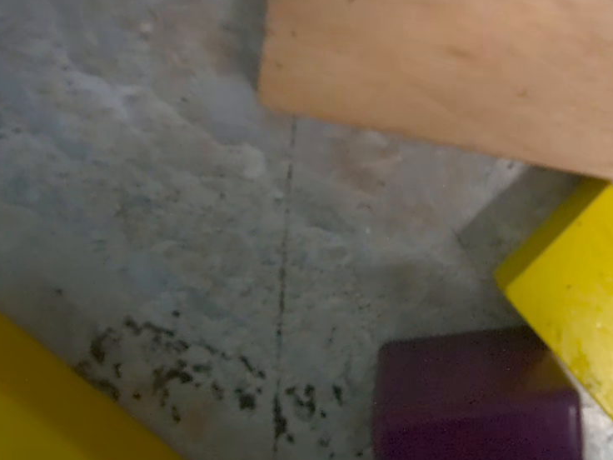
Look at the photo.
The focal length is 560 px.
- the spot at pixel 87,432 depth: 4.0 in.
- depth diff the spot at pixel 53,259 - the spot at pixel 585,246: 1.2 in.
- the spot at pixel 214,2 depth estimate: 3.9 in.
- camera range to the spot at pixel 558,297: 3.3 in.
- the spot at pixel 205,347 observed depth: 4.3 in.
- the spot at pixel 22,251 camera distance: 4.4 in.
